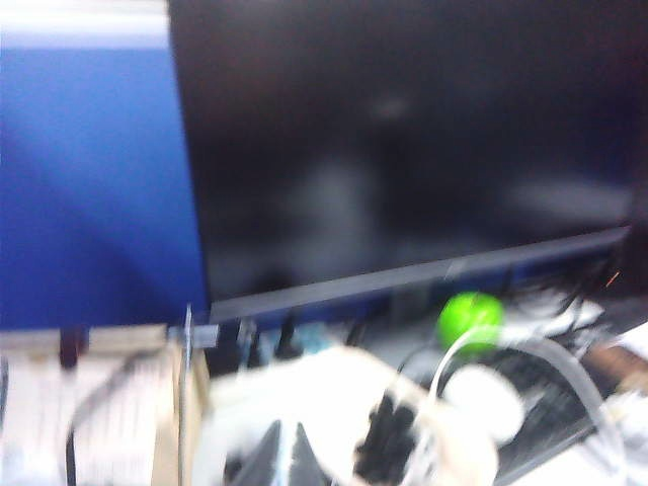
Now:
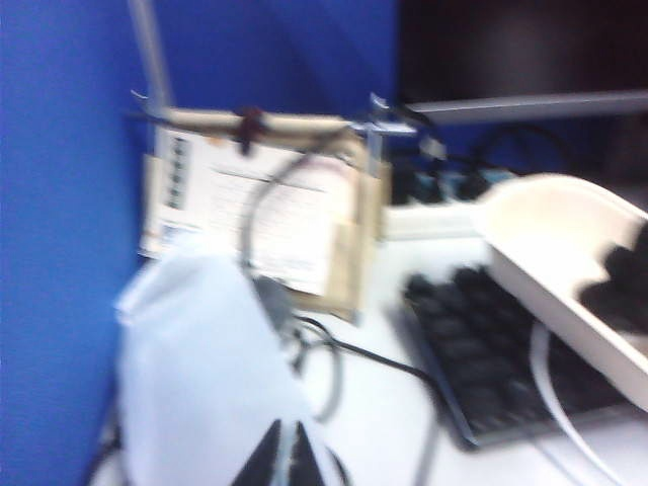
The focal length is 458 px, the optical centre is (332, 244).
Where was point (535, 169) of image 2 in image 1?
[342, 317]
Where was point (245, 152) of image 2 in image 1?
[69, 365]
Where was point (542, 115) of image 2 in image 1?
[325, 297]
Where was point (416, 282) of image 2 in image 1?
[236, 461]
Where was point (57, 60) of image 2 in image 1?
out of view
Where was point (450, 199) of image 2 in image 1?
[267, 363]
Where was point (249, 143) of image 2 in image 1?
[75, 357]
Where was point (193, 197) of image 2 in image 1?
[15, 415]
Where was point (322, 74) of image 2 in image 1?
[147, 266]
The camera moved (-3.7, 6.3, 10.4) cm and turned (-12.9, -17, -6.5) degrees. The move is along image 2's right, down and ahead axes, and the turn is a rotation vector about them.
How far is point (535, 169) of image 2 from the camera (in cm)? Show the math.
Match in image 1: (342, 317)
Lens distortion: small
With the camera's turn undone = (342, 317) rotated by (12.9, 17, 6.5) degrees = (480, 222)
Shift in x = 480 - 535 = -55 px
Pixels from centre = 480 - 332 = 148 px
Depth = (focal length * move right - pixels from centre * move ahead) / shift = (458 * (-3.7) - 148 * 10.4) / (-55) = (-1694.6 - 1539.2) / (-55) = -3233.8 / (-55) = 58.8 cm
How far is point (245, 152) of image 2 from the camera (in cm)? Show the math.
Match in image 1: (69, 365)
Lens distortion: small
With the camera's turn undone = (69, 365) rotated by (12.9, 17, 6.5) degrees = (227, 232)
Shift in y = 232 - 152 = 80 px
Pixels from centre = 232 - 244 = -12 px
Depth = (focal length * move down - pixels from centre * move ahead) / shift = (458 * 6.3 - (-12) * 10.4) / 80 = (2885.4 - (-124.8)) / 80 = 3010.2 / 80 = 37.6 cm
